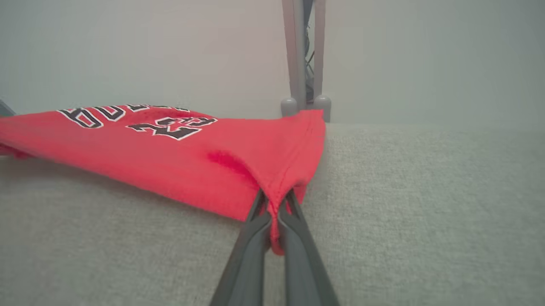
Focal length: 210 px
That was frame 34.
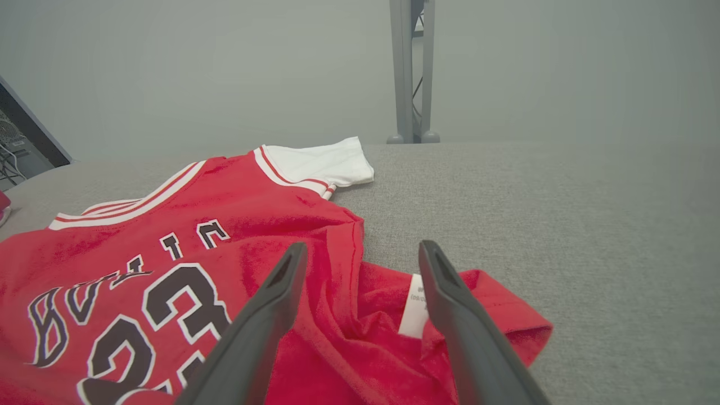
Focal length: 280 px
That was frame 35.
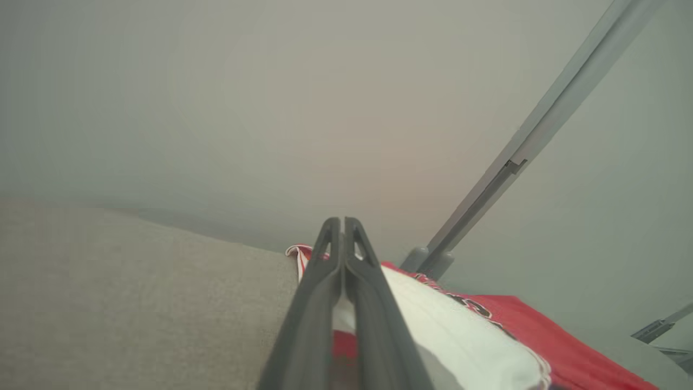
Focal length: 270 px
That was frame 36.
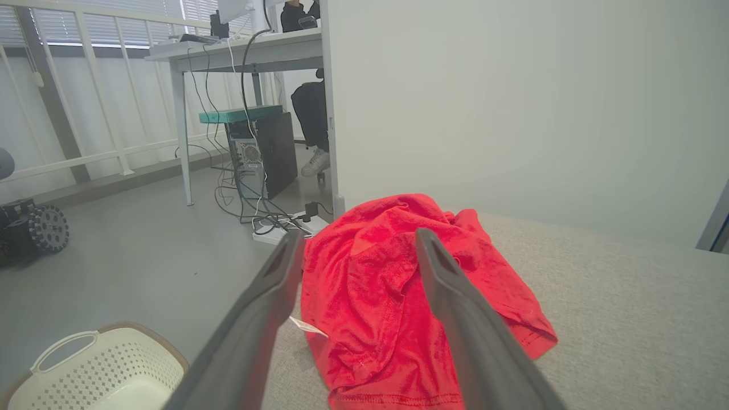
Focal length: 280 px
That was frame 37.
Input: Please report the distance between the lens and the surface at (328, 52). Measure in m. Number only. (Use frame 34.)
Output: 0.395
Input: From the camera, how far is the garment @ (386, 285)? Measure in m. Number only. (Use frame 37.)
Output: 0.274
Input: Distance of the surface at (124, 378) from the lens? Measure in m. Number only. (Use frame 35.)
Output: 0.148
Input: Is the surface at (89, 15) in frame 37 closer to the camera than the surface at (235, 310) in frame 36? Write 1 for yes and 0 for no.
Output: 0
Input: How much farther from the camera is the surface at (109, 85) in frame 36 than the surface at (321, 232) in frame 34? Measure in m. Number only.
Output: 0.199
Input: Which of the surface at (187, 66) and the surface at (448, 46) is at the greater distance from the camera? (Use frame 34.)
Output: surface at (187, 66)
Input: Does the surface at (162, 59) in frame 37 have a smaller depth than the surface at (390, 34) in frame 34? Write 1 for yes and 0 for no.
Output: 0
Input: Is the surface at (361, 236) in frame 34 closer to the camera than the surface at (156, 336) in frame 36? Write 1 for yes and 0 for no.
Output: 1
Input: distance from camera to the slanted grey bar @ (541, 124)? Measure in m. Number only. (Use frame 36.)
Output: 0.433
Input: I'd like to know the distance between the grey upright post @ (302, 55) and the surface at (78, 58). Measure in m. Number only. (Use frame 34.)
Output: 0.547
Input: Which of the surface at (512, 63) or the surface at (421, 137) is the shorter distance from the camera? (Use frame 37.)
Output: surface at (512, 63)
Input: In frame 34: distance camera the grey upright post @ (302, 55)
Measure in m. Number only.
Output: 0.404
